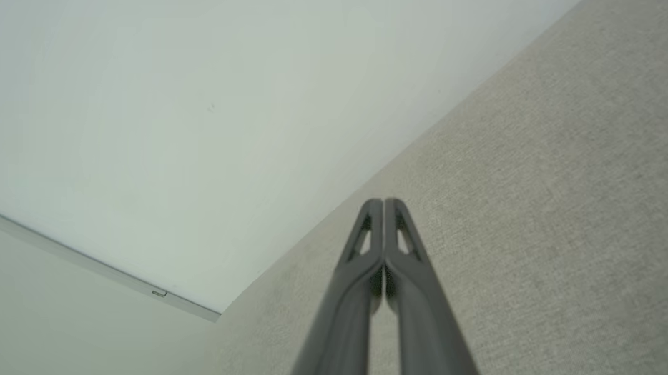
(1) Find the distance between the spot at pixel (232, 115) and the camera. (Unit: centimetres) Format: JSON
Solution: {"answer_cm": 69.7}
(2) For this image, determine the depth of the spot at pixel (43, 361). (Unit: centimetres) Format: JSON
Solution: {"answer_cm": 92.6}
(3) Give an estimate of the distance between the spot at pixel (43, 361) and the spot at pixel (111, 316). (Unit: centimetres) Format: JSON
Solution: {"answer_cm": 17.1}
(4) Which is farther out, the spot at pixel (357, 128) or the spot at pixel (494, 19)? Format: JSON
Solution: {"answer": "spot at pixel (357, 128)"}
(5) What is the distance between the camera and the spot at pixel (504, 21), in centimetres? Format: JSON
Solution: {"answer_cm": 50.5}
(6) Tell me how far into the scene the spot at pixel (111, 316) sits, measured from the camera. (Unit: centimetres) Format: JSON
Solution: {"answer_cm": 104.6}
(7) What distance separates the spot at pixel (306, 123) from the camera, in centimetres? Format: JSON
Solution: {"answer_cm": 67.5}
